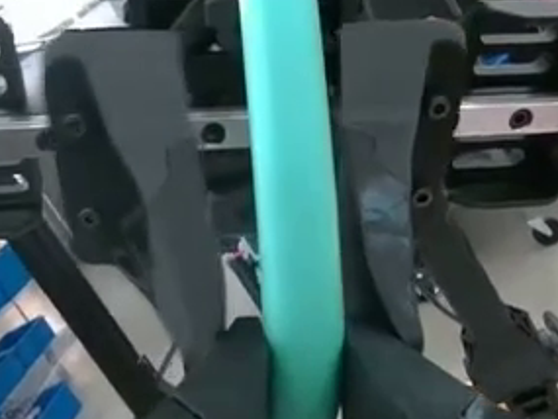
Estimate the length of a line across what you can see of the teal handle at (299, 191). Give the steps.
Real size ≈ 1.2 cm
Edges: (256, 194), (336, 189)
Size in the image = √((336 − 256)² + (194 − 189)²) = 80 px
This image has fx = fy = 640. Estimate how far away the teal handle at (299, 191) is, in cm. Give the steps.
Depth = focal length × real size / size in the image = 640 × 1.2 / 80 = 9.6 cm
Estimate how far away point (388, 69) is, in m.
0.140
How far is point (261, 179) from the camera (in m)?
0.093
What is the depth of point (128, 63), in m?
0.136
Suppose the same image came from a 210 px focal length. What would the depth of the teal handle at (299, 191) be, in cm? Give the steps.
Depth = focal length × real size / size in the image = 210 × 1.2 / 80 = 3.1 cm
